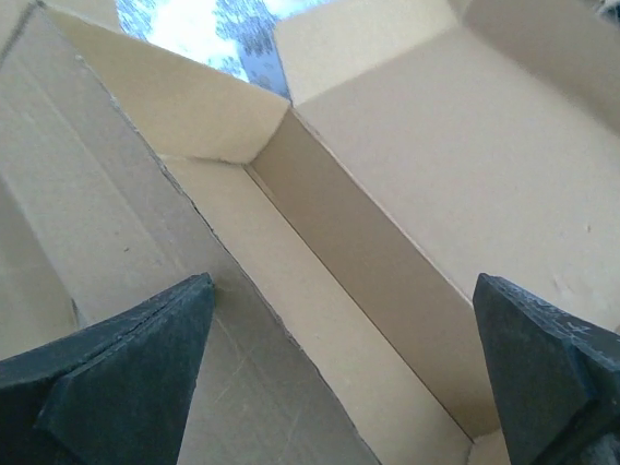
Depth-wise, the point at <275, 6> or the point at <446, 340>: which comes first? The point at <446, 340>
Which has the lower depth value, the point at <569, 130> or the point at <96, 273>? The point at <96, 273>
Is it more than 600 millimetres from the camera to the point at <452, 324>? Answer yes or no. No
Compute the norm of the vector from the point at <569, 130> to the point at <452, 324>. 183 millimetres
How far would I have to move to get from the point at <230, 294> to the point at <446, 340> in a straight line? 180 millimetres
what is distance between the point at <275, 6> and the point at <96, 273> 311 millimetres
